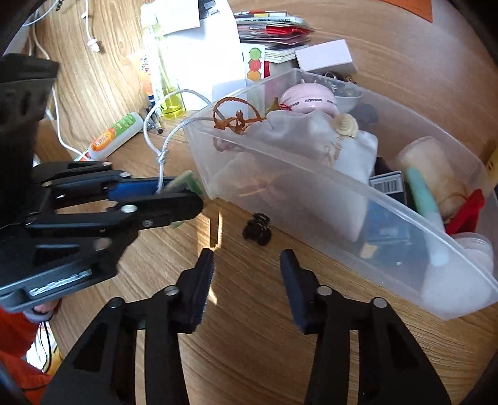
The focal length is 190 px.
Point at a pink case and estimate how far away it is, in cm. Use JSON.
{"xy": [307, 99], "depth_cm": 14.4}
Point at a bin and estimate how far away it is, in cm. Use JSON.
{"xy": [311, 175], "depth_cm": 8.2}
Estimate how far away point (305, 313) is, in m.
0.065
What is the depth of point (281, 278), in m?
0.122
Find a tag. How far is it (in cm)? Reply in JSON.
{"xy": [186, 184], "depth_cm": 12.6}
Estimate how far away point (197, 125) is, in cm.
10.4
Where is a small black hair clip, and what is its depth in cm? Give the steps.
Pixel: (258, 228)
Edge pixels: (254, 242), (264, 214)
Size in pixels = sqrt((264 - 254)^2 + (242 - 214)^2) = 30 px
True size ≈ 2.1 cm
Depth = focal length * true size / size in pixels = 190 * 2.1 / 30 = 13.3 cm
